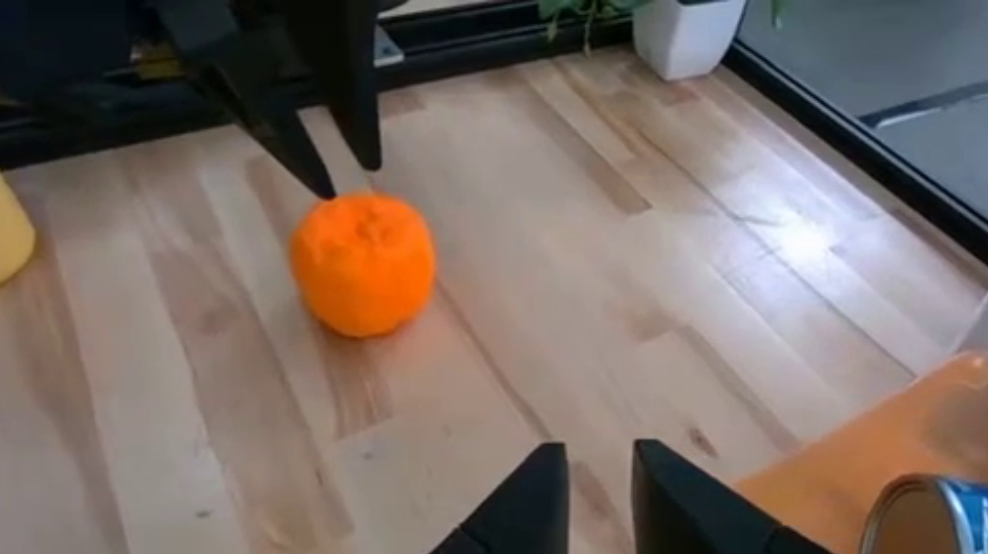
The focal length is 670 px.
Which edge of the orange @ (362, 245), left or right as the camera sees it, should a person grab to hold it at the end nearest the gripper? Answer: Right
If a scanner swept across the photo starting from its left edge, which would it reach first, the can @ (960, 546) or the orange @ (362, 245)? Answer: The orange
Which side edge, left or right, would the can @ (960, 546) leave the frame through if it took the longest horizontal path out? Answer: Left
